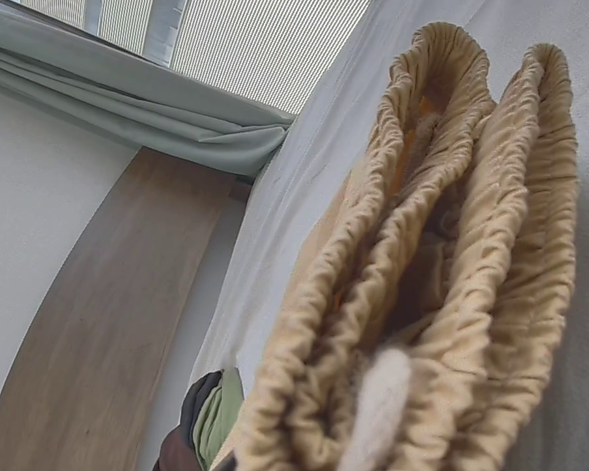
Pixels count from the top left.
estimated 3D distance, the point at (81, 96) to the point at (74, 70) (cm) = 9.4
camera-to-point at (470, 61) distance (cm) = 8.9
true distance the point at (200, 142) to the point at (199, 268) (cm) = 42.7
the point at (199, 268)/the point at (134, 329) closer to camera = point at (134, 329)
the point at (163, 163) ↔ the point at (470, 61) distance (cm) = 130.5
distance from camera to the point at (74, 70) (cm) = 100.9
